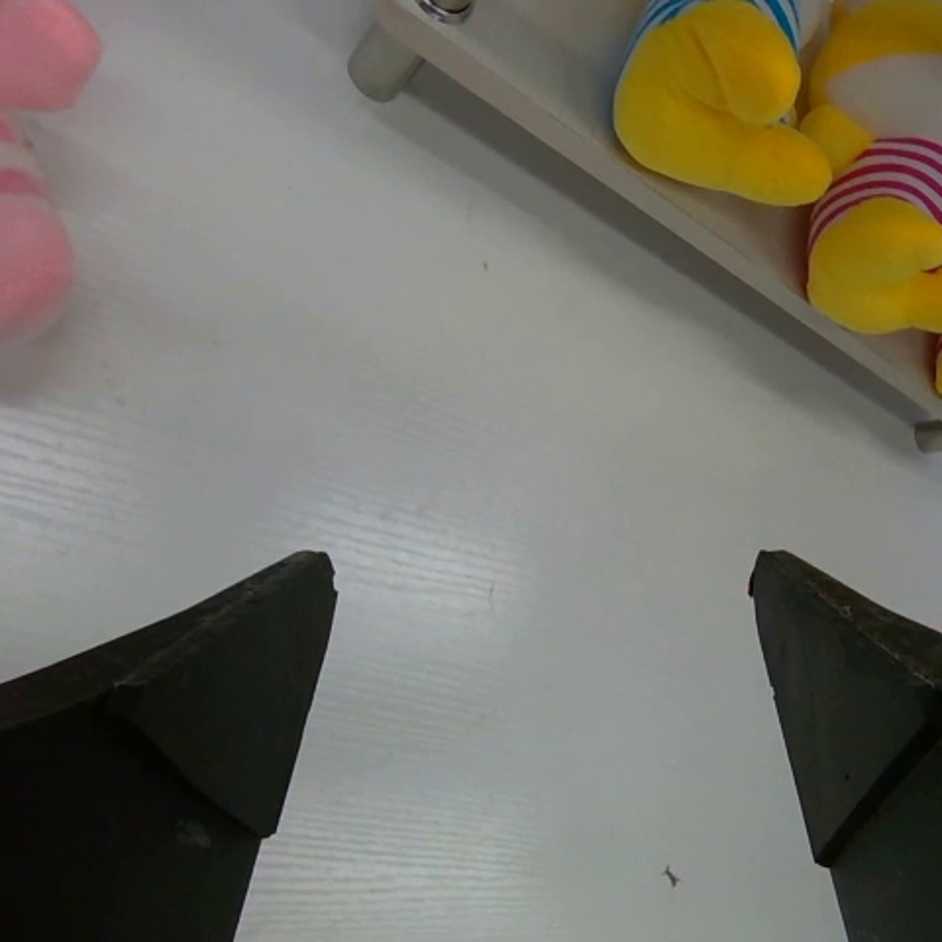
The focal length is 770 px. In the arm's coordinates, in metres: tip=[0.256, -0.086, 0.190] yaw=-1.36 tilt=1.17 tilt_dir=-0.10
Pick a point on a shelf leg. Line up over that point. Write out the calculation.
Shelf leg: pixel (385, 63)
Spot straight below the gripper: (280, 593)
Error right in the picture ≈ 0.021 m
Error up in the picture ≈ 0.221 m
Picture right, in the arm's axes = (cos(yaw), sin(yaw)) = (cos(-1.36), sin(-1.36)) = (0.209, -0.978)
Picture up, in the arm's axes = (-sin(yaw), cos(yaw)) = (0.978, 0.209)
Move = error right × picture right + error up × picture up = 0.021 × (0.209, -0.978) + 0.221 × (0.978, 0.209) = (0.221, 0.026) m
Target = tip + move = (0.256, -0.086) + (0.221, 0.026) = (0.477, -0.060) m
Length of the move = √(0.221² + 0.026²) = 0.223 m
Already lined up (within 0.02 m)? 0.223 ≥ 0.02, so no
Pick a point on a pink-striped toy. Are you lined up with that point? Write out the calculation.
Pink-striped toy: pixel (10, 53)
Spot straight below the gripper: (280, 593)
Error right in the picture ≈ -0.099 m
Error up in the picture ≈ 0.143 m
Picture right, in the arm's axes = (cos(yaw), sin(yaw)) = (cos(-1.36), sin(-1.36)) = (0.209, -0.978)
Picture up, in the arm's axes = (-sin(yaw), cos(yaw)) = (0.978, 0.209)
Move = error right × picture right + error up × picture up = -0.099 × (0.209, -0.978) + 0.143 × (0.978, 0.209) = (0.119, 0.127) m
Target = tip + move = (0.256, -0.086) + (0.119, 0.127) = (0.375, 0.041) m
Length of the move = √(0.119² + 0.127²) = 0.174 m
Lined up (within 0.02 m)? 0.174 ≥ 0.02, so no
